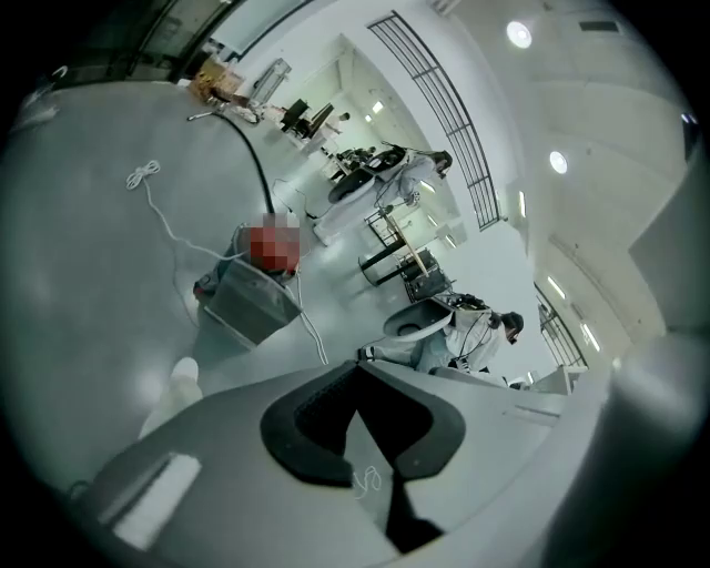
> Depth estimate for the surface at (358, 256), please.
Depth: 262.3 centimetres.
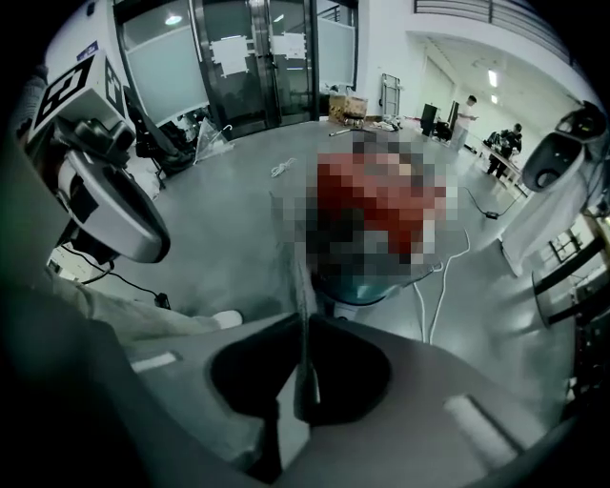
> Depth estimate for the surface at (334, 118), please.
Depth: 203.5 centimetres.
